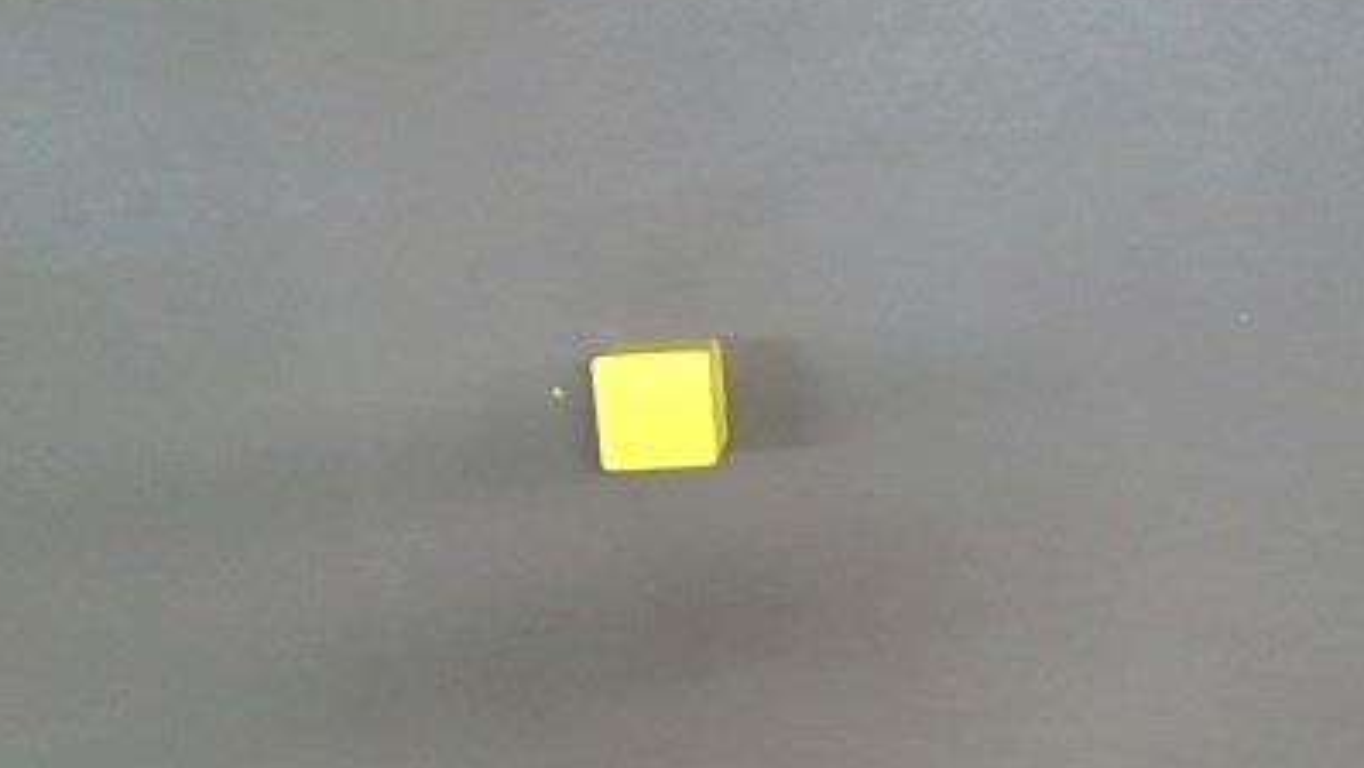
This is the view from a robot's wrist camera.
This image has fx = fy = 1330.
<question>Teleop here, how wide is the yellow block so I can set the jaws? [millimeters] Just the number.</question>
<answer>56</answer>
